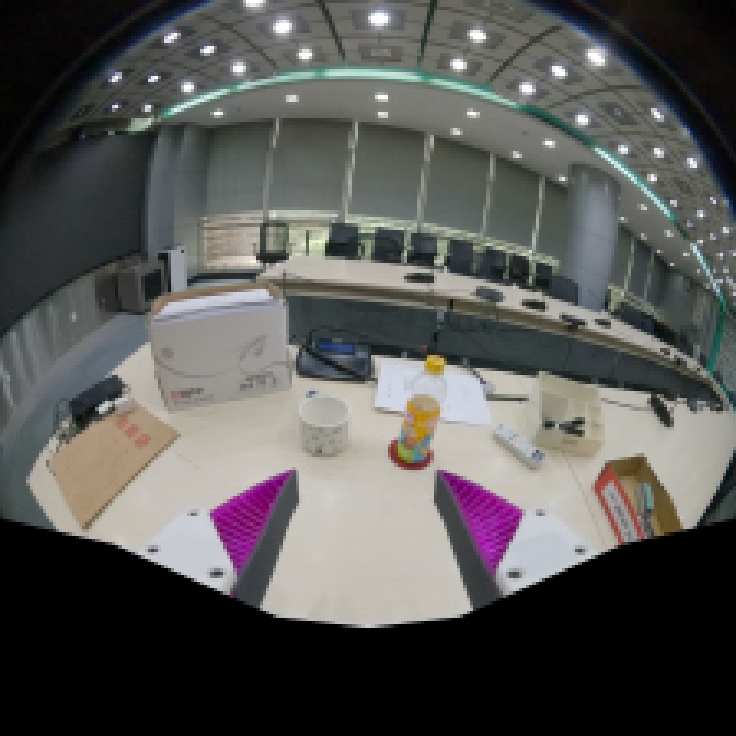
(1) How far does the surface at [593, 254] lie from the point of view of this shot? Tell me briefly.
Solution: Around 3.03m.
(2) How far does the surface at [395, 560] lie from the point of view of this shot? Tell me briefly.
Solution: Around 0.35m.
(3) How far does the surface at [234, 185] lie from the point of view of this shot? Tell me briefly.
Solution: Around 3.92m.
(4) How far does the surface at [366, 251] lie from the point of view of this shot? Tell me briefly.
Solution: Around 4.84m.
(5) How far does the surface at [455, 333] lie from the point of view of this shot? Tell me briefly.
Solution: Around 2.43m.
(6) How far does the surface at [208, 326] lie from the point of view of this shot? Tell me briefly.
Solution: Around 0.51m.
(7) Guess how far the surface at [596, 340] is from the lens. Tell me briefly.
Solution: Roughly 1.78m from the viewpoint.
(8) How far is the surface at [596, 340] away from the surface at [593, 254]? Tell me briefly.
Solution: Straight line: 2.46m.
